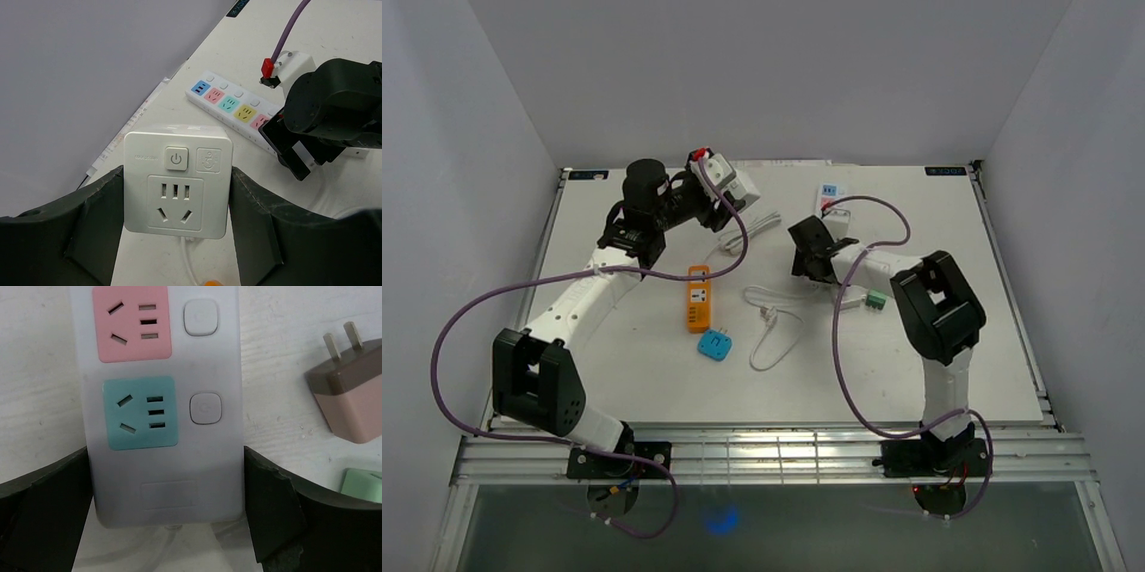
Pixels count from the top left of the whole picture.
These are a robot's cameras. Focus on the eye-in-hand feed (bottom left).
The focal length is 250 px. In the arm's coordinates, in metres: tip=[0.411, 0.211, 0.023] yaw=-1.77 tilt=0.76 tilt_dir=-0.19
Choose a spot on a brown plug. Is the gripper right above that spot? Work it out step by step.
Brown plug: at (350, 404)
Going straight down, the gripper lands at: (169, 451)
Error right in the picture ≈ 0.094 m
Error up in the picture ≈ 0.031 m
Picture right, in the arm's axes = (cos(yaw), sin(yaw)) = (cos(-1.77), sin(-1.77)) = (-0.198, -0.980)
Picture up, in the arm's axes = (-sin(yaw), cos(yaw)) = (0.980, -0.198)
Move = error right * picture right + error up * picture up = 0.094 * (-0.198, -0.980) + 0.031 * (0.980, -0.198) = (0.012, -0.098) m
New position = tip + move = (0.411, 0.211) + (0.012, -0.098) = (0.423, 0.113) m
Length of the move = sqrt(0.012^2 + (-0.098)^2) = 0.099 m
Lined up (within 0.02 m)? 0.099 >= 0.02, so no
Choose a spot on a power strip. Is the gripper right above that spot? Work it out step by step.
Power strip: at (160, 395)
Going straight down, the gripper lands at: (169, 451)
Error right in the picture ≈ -0.004 m
Error up in the picture ≈ 0.034 m
Picture right, in the arm's axes = (cos(yaw), sin(yaw)) = (cos(-1.77), sin(-1.77)) = (-0.198, -0.980)
Picture up, in the arm's axes = (-sin(yaw), cos(yaw)) = (0.980, -0.198)
Move = error right * picture right + error up * picture up = -0.004 * (-0.198, -0.980) + 0.034 * (0.980, -0.198) = (0.034, -0.003) m
New position = tip + move = (0.411, 0.211) + (0.034, -0.003) = (0.445, 0.208) m
Length of the move = sqrt(0.034^2 + (-0.003)^2) = 0.034 m
Lined up (within 0.02 m)? 0.034 >= 0.02, so no
